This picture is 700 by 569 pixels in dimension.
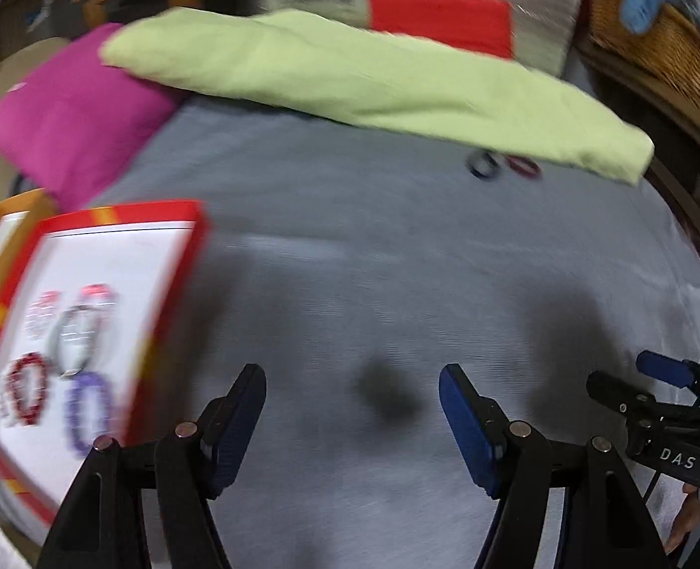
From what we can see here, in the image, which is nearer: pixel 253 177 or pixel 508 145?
pixel 253 177

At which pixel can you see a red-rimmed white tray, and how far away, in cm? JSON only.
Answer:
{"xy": [131, 296], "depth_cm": 19.2}

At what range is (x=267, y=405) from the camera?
159 millimetres

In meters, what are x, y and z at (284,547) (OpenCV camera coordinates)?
(-0.034, 0.137, 0.112)

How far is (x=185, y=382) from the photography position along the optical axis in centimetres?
16.3

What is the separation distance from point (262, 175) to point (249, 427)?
0.258 meters

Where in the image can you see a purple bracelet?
(86, 411)

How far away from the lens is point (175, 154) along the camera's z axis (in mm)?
315

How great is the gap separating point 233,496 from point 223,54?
1.448ft

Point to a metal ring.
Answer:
(78, 337)

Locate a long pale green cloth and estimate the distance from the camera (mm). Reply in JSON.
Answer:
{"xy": [376, 83], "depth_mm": 309}

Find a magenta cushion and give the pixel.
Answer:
(68,123)

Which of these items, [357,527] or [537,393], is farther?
[537,393]

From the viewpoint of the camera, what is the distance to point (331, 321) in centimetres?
19.4

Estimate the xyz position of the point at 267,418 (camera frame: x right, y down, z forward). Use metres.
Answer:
(-0.046, 0.075, 0.155)

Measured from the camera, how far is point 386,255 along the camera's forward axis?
0.748 feet

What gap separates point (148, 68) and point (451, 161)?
417 mm

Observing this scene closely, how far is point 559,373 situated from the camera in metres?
0.169

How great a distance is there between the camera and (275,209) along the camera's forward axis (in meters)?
0.256

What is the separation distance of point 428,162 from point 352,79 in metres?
0.138

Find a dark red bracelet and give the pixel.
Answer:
[28, 389]

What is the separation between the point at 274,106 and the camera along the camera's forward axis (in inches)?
14.54
